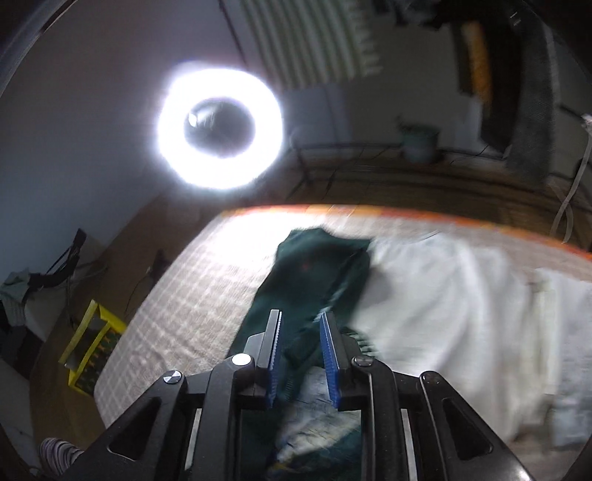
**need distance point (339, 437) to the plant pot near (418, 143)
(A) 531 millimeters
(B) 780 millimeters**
B

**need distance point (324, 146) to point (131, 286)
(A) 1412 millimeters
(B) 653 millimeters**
A

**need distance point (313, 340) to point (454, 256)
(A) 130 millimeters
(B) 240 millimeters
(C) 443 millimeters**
B

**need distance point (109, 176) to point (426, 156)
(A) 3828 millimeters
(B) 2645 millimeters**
B

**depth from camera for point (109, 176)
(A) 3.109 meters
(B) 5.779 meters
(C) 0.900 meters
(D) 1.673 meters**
D

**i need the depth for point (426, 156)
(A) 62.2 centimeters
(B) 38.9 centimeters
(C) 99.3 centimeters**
A

